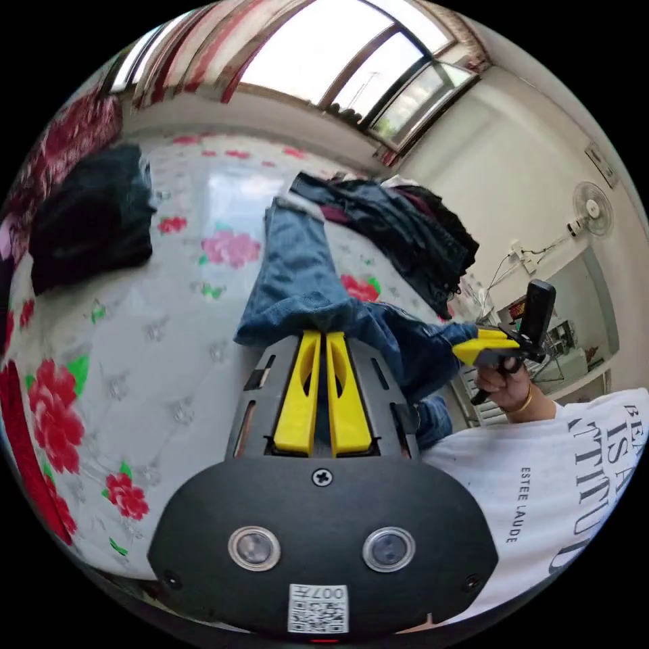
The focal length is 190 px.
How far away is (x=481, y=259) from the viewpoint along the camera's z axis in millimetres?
1316

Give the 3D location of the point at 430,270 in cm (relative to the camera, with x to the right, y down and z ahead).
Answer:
(45.0, -25.9, 72.2)

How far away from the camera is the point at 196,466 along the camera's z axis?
0.179 meters

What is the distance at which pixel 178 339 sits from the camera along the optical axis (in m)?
0.243

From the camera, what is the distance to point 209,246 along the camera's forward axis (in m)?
0.346

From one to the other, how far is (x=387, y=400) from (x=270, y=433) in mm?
50

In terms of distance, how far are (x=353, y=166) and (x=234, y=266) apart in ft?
6.420

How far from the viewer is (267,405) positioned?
0.072 meters

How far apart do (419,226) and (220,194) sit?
28.83 inches

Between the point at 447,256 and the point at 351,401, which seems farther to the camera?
the point at 447,256

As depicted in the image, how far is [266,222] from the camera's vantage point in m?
0.458

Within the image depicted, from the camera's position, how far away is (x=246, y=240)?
0.404m

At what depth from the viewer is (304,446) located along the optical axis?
0.060m

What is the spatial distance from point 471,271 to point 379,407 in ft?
6.505

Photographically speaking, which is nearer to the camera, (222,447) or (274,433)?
(274,433)

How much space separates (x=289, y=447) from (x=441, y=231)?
3.067 feet

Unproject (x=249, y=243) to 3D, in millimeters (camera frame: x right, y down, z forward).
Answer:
(-182, -208, 404)

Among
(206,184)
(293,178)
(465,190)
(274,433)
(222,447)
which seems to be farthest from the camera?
(465,190)

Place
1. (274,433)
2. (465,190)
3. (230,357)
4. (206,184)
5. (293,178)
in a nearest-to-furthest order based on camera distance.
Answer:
(274,433), (230,357), (206,184), (293,178), (465,190)

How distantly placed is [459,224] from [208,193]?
1.020 m

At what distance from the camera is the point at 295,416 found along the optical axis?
0.070 metres

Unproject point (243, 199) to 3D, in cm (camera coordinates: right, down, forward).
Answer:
(-25.8, -41.0, 47.9)

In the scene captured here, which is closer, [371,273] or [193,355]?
[193,355]
